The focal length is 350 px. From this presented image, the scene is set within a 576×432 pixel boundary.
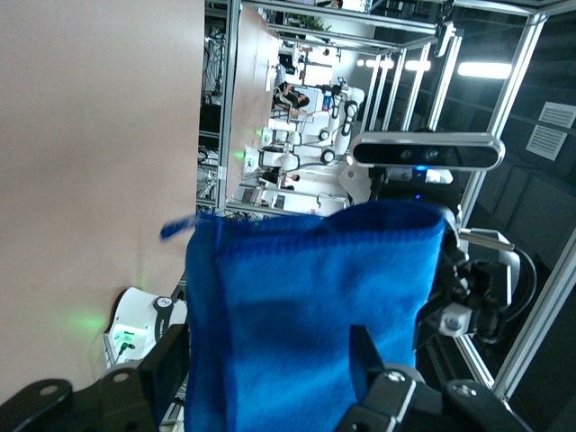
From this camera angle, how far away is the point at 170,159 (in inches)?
46.31

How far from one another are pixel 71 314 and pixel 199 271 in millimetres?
739

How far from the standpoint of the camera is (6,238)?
1.719 feet

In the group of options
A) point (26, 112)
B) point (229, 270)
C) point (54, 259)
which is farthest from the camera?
point (54, 259)

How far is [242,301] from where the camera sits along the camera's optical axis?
142 mm

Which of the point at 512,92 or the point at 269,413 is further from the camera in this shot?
the point at 512,92

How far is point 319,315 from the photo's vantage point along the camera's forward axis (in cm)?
15.3

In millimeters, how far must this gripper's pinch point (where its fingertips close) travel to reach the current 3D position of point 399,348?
62

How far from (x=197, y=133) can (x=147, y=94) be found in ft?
1.708

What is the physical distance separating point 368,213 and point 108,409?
0.407 feet

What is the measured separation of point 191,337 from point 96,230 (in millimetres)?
739

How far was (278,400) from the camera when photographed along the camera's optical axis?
6.10 inches

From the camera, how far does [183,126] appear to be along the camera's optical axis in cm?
125.6

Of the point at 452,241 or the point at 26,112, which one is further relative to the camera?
the point at 26,112

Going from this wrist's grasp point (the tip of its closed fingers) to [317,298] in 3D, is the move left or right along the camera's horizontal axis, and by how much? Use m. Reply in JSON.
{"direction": "right", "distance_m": 0.022}

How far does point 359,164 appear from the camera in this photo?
0.328 m

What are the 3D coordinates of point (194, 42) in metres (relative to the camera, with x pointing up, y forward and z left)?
(0.640, 1.252, 0.347)

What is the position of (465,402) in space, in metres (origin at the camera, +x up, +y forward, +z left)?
(-0.051, 0.096, -0.049)

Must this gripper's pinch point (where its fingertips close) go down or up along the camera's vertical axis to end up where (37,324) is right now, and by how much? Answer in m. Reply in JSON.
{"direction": "down", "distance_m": 0.126}

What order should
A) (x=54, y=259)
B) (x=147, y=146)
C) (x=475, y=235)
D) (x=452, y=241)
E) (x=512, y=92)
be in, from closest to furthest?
(x=452, y=241) < (x=475, y=235) < (x=54, y=259) < (x=147, y=146) < (x=512, y=92)

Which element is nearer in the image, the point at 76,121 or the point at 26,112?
the point at 26,112

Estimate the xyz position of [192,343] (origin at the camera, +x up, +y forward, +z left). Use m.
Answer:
(-0.053, 0.150, 0.043)

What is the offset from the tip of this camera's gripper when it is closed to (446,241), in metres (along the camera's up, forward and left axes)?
(0.045, 0.114, -0.135)

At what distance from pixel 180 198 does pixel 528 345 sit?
1.235m

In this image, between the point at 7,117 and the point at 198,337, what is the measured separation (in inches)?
21.45

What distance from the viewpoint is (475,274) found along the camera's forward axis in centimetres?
26.7

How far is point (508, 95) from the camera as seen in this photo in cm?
126.9
